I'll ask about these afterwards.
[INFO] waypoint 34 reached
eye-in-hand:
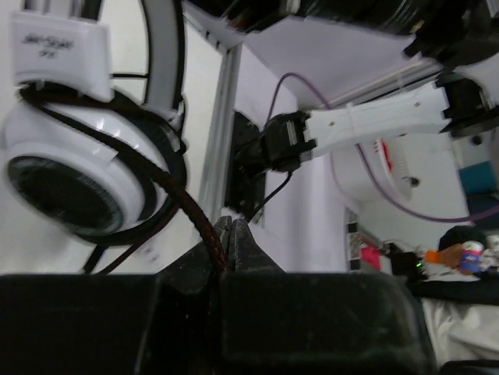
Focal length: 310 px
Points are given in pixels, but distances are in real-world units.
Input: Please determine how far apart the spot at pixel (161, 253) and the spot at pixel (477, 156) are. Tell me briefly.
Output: 95.6 inches or so.
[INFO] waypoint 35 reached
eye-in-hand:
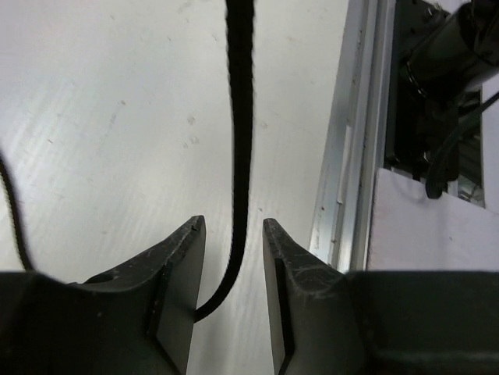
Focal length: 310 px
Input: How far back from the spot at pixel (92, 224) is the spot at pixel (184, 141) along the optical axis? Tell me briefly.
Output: 1.2 inches.
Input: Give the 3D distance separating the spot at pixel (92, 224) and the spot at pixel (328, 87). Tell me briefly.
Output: 8.4 inches or so.
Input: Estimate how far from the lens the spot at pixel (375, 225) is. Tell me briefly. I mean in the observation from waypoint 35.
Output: Roughly 9.3 inches.
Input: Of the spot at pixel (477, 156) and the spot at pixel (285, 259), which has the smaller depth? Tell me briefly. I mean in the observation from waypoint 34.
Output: The spot at pixel (285, 259) is the nearer one.
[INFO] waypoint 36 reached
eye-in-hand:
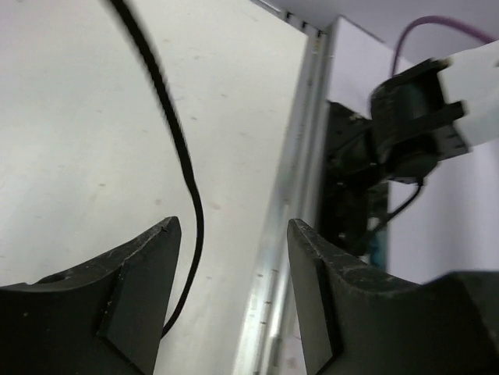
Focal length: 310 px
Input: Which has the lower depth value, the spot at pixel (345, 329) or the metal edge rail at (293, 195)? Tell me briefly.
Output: That would be the spot at pixel (345, 329).
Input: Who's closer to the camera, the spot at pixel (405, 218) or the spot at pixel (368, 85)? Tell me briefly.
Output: The spot at pixel (405, 218) is in front.
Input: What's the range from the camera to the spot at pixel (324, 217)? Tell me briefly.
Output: The spot at pixel (324, 217) sits about 13.0 inches away.
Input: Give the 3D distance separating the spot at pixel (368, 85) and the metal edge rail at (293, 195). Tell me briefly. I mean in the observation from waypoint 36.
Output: Roughly 9.3 inches.
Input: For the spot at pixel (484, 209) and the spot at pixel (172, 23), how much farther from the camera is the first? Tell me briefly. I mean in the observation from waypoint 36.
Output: Looks like 3.5 inches.
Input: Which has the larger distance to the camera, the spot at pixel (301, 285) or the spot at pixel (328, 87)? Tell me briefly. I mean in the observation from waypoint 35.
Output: The spot at pixel (328, 87) is the more distant one.
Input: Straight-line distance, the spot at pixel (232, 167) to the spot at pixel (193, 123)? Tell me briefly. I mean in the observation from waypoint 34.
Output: Just about 3.9 inches.
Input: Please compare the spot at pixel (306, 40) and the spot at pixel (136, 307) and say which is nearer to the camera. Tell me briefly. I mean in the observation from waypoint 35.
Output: Closer: the spot at pixel (136, 307)
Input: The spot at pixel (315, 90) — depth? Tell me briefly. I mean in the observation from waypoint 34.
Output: It's about 31.1 inches away.
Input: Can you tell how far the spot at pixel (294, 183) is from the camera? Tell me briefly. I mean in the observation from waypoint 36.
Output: The spot at pixel (294, 183) sits about 13.2 inches away.
